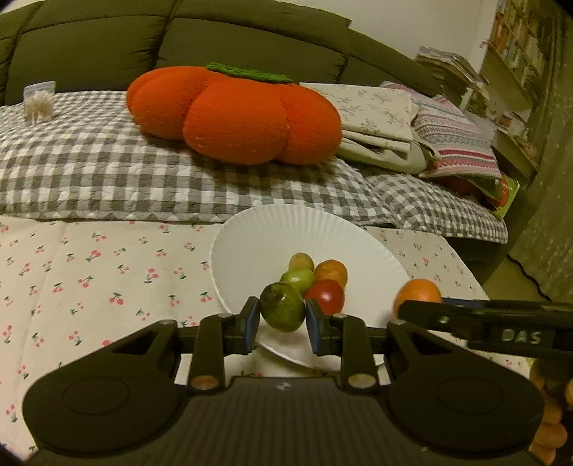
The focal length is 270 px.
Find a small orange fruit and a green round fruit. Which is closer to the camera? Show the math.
Small orange fruit: pixel (331, 269), depth ≈ 26.8 cm
Green round fruit: pixel (283, 311), depth ≈ 14.7 cm
Comparison: 14.7 < 26.8
Closer to the camera: green round fruit
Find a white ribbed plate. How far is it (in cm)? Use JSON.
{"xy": [255, 243], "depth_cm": 28.2}
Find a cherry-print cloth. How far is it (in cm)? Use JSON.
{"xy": [78, 287], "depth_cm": 19.6}
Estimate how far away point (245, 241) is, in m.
0.275
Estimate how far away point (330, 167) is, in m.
0.459
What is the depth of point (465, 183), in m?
0.641
